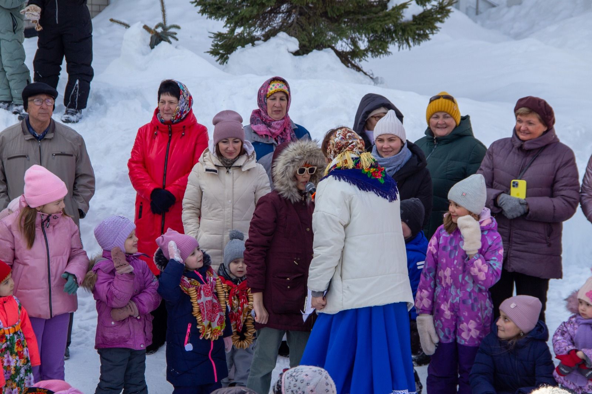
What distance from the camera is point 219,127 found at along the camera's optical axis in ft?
32.2

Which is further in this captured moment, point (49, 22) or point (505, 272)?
point (49, 22)

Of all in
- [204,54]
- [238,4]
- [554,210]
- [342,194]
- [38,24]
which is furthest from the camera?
[204,54]

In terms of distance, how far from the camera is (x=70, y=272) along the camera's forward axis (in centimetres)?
846

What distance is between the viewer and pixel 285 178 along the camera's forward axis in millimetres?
8508

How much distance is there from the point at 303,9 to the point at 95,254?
10.4 metres

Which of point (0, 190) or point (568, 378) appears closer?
point (568, 378)

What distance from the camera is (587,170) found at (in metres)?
9.98

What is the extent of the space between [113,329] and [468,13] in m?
47.8

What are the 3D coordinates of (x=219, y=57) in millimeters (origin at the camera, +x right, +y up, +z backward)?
(-1393, 2540, -22641)

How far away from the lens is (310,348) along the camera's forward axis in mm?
7684

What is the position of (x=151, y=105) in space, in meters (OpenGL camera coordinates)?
(-1.89, 1.20, -16.30)

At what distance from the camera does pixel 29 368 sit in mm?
7891

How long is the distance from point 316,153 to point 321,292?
131 cm

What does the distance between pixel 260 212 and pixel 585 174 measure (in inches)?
120

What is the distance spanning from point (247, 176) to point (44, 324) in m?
2.23

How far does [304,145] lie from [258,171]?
157cm

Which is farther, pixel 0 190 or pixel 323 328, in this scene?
pixel 0 190

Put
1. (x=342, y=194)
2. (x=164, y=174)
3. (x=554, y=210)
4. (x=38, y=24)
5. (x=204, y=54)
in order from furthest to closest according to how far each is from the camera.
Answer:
(x=204, y=54), (x=38, y=24), (x=164, y=174), (x=554, y=210), (x=342, y=194)

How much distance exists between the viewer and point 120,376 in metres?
8.56

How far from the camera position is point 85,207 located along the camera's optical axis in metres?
10.5

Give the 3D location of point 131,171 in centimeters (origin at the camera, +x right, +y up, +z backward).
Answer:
(-145, 23, -1094)

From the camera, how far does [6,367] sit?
24.6 ft
